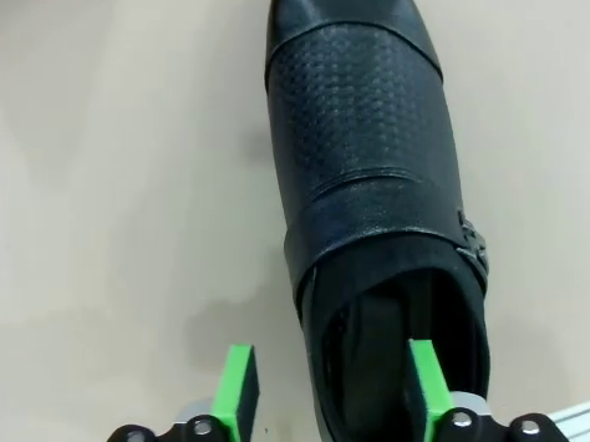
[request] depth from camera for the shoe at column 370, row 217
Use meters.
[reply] 0.143 meters from the camera.
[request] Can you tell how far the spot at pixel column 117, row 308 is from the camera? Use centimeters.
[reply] That's 22.7 centimeters.
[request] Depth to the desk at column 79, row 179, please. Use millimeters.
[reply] 220 millimeters, roughly.
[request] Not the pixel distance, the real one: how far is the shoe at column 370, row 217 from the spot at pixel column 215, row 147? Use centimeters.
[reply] Around 10.8 centimeters.
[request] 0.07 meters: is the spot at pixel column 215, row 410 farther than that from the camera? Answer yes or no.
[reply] Yes
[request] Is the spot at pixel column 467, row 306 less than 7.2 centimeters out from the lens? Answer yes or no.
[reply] No
